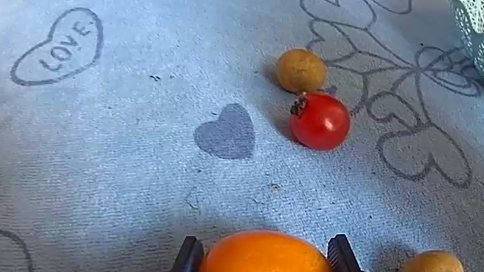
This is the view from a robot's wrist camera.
To get the red fruit located at (320, 120) onto the tan fruit located at (300, 72), is the required image direction down or up?
=> Up
Looking at the gripper camera image, is the red fruit located at (320, 120) wider than 6.9 centimeters? Write 1 for yes and 0 for no.
=> 0
Considering only horizontal position, should the red fruit located at (320, 120) be moved right or left to be centred in the frame?
=> Left
